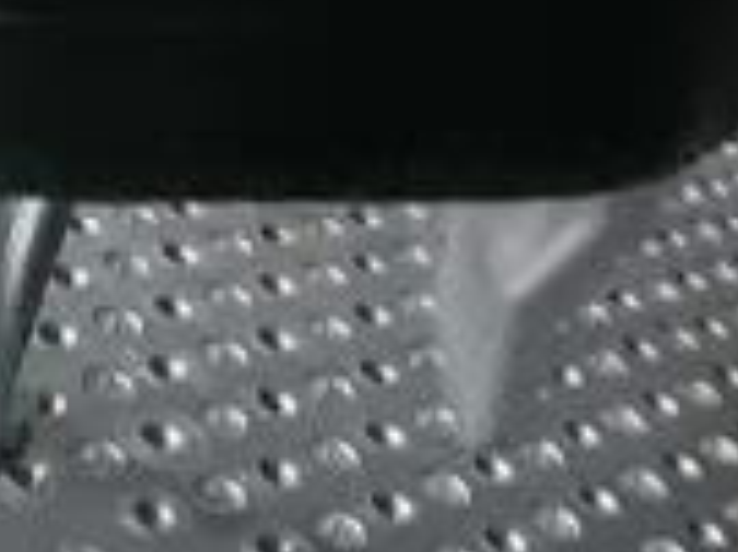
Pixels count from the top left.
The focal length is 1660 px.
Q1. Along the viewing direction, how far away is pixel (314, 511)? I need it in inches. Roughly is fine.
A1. 11 inches

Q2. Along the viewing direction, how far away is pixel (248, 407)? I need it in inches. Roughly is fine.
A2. 11 inches

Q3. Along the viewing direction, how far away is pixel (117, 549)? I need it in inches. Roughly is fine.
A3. 10 inches

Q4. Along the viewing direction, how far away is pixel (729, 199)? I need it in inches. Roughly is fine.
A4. 18 inches

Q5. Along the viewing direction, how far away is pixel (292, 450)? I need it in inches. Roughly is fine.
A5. 11 inches

